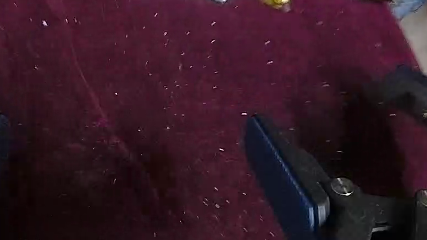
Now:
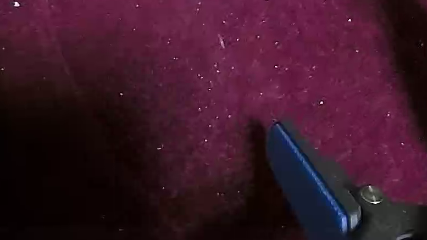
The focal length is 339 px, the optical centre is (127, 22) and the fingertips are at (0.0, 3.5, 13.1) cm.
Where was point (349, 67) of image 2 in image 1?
[265, 94]
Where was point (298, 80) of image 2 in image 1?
[229, 98]
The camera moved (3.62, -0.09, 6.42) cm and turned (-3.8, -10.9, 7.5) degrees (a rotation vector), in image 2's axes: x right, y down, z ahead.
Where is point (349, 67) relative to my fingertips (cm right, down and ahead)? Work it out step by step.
Match in image 1: (265, 94)
Lens distortion: too large to triangulate
Depth ≈ 13.7 cm
Right of the camera ≈ 10.8 cm
Down from the camera ≈ 2.1 cm
Offset = (right, down, depth) - fingertips = (10.8, 2.1, 13.7) - (0.0, 3.5, 13.1) = (10.8, -1.4, 0.6) cm
Is that point where the fingertips would close? no
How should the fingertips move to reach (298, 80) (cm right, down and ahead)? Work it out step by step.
Match in image 1: (229, 98)
Lens distortion: too large to triangulate
Depth ≈ 13.2 cm
Right of the camera ≈ 7.4 cm
Down from the camera ≈ 2.5 cm
Offset = (right, down, depth) - fingertips = (7.4, 2.5, 13.2) - (0.0, 3.5, 13.1) = (7.4, -1.0, 0.1) cm
Is that point where the fingertips would close? no
